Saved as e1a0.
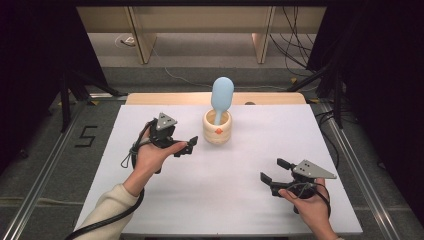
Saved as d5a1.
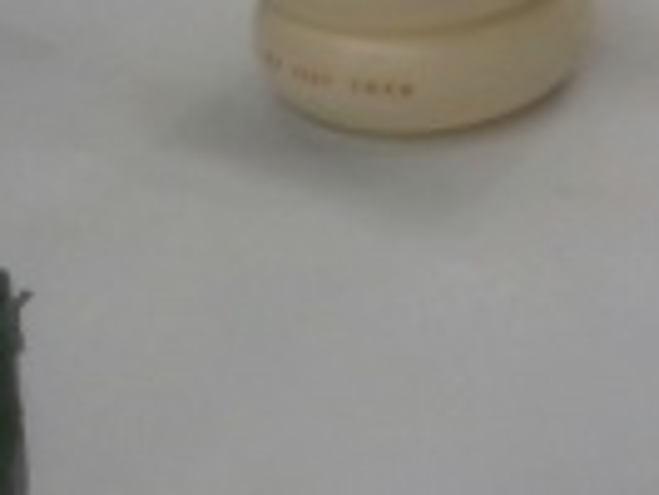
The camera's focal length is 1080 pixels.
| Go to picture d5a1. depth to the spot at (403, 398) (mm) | 228 |
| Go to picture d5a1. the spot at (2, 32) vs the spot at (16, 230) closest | spot at (16, 230) |
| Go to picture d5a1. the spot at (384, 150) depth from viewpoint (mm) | 307 |
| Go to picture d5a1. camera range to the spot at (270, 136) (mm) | 321 |
